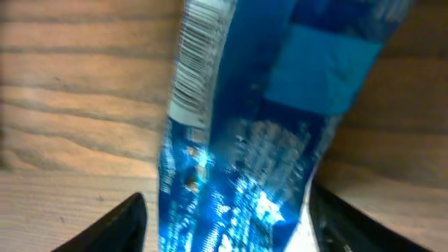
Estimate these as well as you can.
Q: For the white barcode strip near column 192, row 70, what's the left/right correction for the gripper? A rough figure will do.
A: left: 1 cm
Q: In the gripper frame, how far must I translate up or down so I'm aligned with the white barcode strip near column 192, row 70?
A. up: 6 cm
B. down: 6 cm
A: A. up: 6 cm
